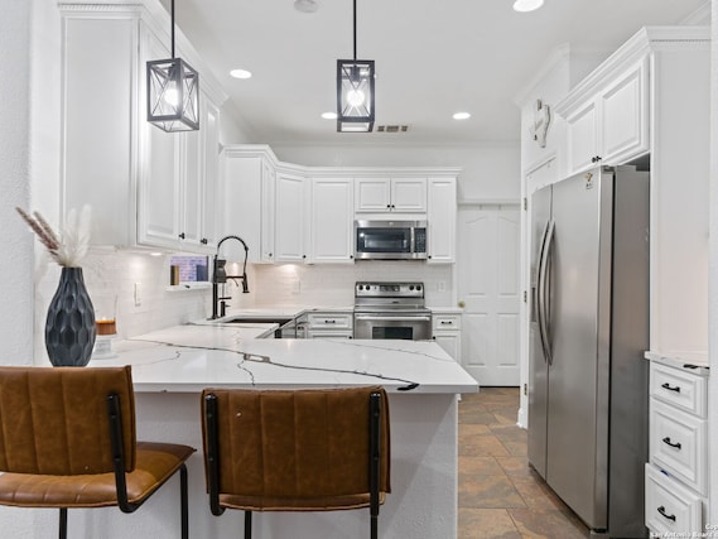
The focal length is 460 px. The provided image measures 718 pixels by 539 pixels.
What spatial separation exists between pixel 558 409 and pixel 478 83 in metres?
2.62

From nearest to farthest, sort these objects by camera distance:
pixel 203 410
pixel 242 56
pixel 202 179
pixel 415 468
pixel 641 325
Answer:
pixel 203 410 < pixel 415 468 < pixel 641 325 < pixel 202 179 < pixel 242 56

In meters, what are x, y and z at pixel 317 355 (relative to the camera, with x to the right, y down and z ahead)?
(-0.18, 0.36, 1.93)

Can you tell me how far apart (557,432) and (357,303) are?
9.45ft

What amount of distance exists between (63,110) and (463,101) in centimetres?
326

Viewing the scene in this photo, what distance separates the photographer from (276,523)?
1.59 meters

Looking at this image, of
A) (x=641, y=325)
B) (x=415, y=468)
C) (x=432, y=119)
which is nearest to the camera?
(x=415, y=468)

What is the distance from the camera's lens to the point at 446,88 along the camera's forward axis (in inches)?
153

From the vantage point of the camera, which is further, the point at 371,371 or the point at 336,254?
the point at 336,254

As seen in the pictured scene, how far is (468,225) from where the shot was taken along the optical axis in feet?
18.0

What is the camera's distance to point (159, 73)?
1710 mm

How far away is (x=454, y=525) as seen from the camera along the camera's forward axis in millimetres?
1603

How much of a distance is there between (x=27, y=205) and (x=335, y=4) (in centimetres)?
193

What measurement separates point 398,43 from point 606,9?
1263mm

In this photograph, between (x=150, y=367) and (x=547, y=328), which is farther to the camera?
(x=547, y=328)

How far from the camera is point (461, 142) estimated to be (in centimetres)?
543

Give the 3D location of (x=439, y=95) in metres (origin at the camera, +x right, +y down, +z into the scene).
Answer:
(0.71, -1.53, 4.02)

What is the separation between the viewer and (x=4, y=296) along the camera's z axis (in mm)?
1704

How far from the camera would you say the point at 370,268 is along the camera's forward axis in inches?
209

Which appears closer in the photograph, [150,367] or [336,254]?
[150,367]

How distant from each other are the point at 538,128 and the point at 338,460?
3366 mm

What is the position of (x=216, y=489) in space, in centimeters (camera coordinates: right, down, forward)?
(-36, 56, 116)

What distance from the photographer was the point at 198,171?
2.63 metres
